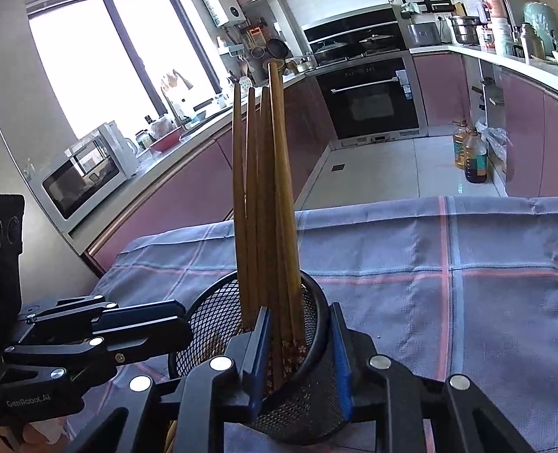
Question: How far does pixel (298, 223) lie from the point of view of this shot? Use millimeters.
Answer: That's 327 mm.

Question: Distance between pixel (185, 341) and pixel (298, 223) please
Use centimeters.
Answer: I'd say 22.8 cm.

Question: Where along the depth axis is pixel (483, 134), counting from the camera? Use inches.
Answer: 45.8 in from the camera.

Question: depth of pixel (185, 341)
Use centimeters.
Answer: Pixel (185, 341) sits about 12.0 cm away.

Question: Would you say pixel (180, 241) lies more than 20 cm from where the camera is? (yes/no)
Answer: Yes

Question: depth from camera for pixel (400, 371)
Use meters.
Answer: Close to 0.066 m.

